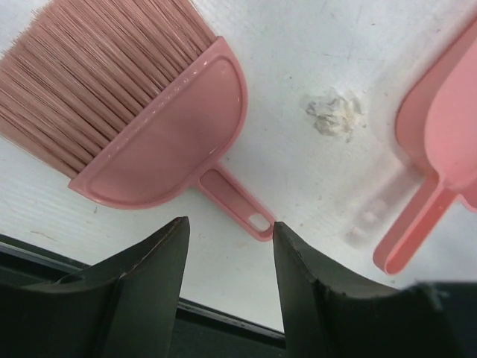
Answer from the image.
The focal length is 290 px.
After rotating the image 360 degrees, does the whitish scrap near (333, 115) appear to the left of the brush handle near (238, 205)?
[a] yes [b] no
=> [b]
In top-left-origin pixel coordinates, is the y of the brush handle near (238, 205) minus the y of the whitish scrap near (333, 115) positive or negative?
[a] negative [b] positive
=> [b]
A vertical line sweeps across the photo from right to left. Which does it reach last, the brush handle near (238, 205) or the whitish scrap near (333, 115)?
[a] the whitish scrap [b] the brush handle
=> [b]
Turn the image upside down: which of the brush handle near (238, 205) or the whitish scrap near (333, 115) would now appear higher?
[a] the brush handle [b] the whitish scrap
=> [a]
